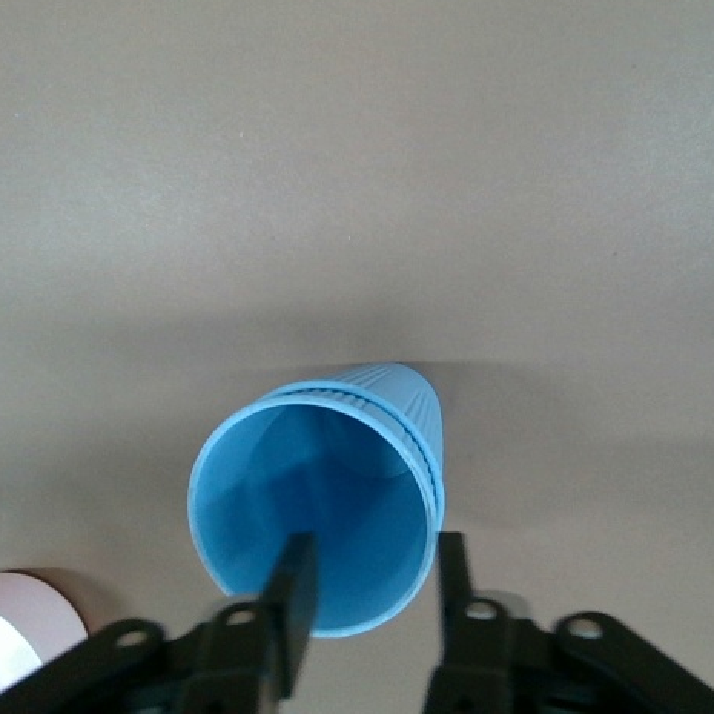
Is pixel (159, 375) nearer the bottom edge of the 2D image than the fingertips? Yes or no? No
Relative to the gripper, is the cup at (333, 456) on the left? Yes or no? Yes
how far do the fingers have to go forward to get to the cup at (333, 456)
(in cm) 14.2
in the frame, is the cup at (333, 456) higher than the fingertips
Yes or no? Yes
